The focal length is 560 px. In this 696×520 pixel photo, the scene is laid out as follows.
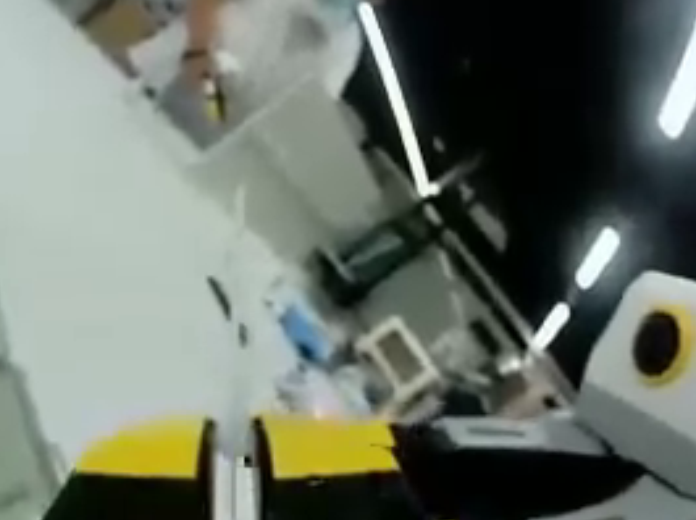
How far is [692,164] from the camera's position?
2.777 metres

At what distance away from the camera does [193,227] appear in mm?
925

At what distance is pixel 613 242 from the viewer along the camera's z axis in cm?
390.4

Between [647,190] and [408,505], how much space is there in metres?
3.818

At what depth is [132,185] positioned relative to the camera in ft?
2.488

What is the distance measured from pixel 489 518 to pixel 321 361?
3.160 feet

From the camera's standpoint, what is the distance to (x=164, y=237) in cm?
73.6

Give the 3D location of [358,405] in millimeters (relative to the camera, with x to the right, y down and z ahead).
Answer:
(30, 306, 1152)

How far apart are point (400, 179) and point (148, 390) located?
5.299m

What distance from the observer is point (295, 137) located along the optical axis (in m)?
1.282

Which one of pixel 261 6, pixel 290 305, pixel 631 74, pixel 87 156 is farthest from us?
pixel 631 74

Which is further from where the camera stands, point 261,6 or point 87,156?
point 261,6

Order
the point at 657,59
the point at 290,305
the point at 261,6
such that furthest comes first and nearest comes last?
the point at 657,59
the point at 261,6
the point at 290,305

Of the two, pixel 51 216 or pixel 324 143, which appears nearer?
pixel 51 216

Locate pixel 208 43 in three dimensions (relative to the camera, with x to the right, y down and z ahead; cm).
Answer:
(-37.0, -59.2, 140.8)

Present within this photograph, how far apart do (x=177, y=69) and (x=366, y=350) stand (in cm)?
93.9

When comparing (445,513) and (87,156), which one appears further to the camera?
(87,156)

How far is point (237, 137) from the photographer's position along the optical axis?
115.2cm

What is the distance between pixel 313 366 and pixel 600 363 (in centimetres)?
91.0

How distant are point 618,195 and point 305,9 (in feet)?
9.720

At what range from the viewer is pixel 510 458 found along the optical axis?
18.1cm

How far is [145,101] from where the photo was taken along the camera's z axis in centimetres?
131.6

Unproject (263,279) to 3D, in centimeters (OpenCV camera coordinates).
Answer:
(-18.1, 4.3, 120.1)
